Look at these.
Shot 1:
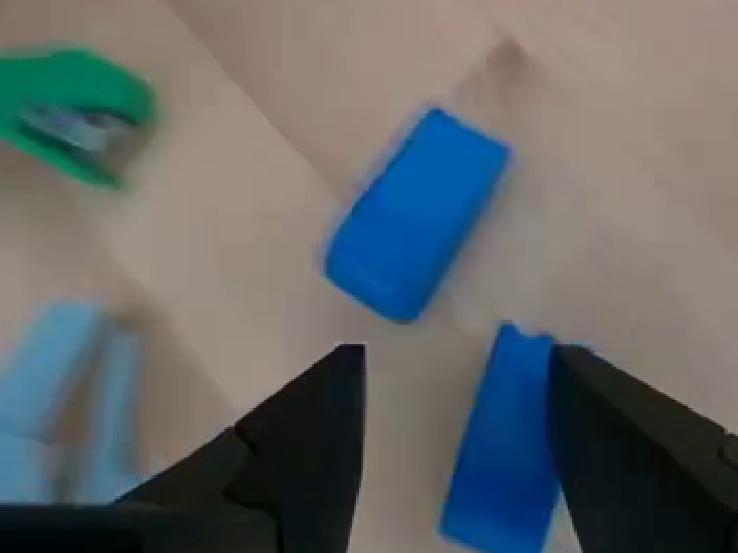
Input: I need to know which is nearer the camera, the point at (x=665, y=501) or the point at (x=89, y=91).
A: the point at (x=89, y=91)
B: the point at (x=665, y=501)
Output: B
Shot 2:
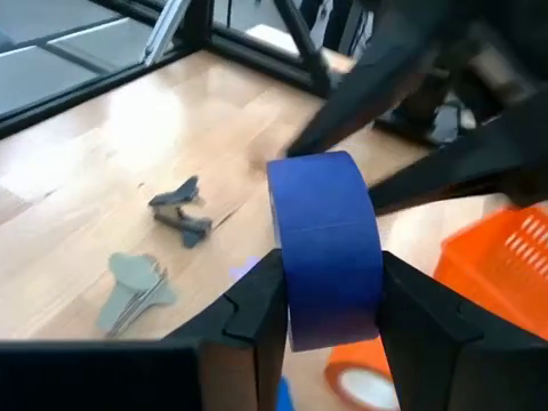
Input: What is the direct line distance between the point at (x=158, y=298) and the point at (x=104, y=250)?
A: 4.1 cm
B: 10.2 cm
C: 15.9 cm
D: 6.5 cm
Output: D
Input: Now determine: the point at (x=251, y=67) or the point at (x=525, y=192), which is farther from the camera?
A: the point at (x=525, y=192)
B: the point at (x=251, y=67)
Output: B
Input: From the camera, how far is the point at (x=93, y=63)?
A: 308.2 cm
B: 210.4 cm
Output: B
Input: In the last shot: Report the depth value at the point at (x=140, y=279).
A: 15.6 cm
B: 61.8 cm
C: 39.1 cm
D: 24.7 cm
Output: D
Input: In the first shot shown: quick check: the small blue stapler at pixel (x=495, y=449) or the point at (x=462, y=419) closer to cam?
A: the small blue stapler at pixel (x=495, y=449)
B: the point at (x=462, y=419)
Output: A
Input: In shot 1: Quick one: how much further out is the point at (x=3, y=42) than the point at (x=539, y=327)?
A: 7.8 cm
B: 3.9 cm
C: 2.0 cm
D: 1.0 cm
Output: B
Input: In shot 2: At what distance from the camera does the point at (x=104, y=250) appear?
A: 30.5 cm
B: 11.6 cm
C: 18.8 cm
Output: A
